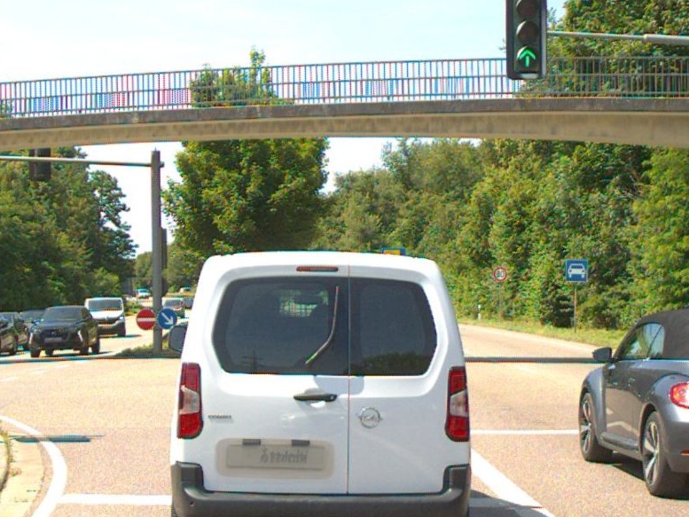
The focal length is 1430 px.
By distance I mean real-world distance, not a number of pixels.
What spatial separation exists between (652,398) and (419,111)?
25474mm

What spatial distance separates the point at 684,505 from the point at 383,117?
26.8m

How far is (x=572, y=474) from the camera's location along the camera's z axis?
12950 mm

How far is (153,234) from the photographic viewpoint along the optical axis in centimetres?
4154

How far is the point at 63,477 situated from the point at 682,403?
17.4 ft

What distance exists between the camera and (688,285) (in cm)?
4664

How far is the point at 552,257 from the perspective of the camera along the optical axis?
63.7m

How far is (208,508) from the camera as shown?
7823 millimetres

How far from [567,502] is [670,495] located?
1103 millimetres

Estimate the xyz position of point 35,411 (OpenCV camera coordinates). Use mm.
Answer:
(-4390, 2080, 20348)

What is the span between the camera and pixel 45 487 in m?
11.8

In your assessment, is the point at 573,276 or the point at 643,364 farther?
the point at 573,276

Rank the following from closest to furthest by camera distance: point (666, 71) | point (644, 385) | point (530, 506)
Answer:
1. point (530, 506)
2. point (644, 385)
3. point (666, 71)

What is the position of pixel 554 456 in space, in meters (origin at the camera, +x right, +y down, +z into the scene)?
(2.13, 1.91, 14.48)

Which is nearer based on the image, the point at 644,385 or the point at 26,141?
the point at 644,385

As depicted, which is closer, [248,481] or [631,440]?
[248,481]

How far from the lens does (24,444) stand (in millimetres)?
15331

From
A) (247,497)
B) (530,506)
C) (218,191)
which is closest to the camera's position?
(247,497)

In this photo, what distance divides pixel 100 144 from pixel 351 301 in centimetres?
3305

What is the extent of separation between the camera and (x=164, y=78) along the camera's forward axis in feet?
125

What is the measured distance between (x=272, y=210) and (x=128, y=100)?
10.4 metres

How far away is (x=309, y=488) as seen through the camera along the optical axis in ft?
25.9

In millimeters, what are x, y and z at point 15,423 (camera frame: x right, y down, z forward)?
(-4179, 1998, 18128)
